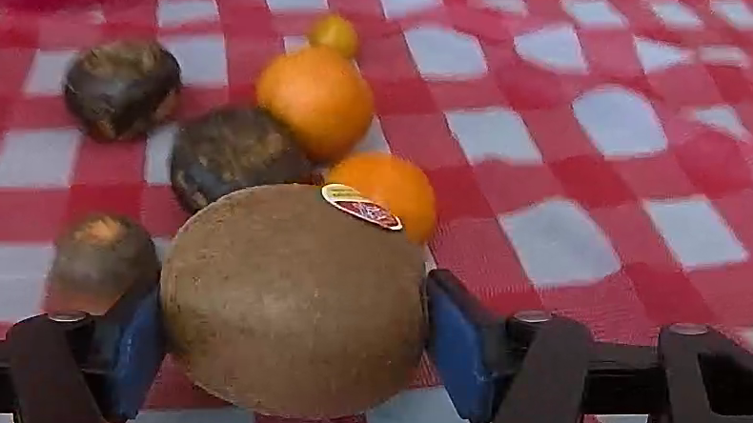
If the image were flipped left-to-right, on which side of the small brown fruit at column 100, row 260 would the brown kiwi be, left or right?
Answer: left
If this photo were rotated a quarter turn clockwise, would the brown kiwi end up below or above the small brown fruit at column 100, row 260?
Answer: below
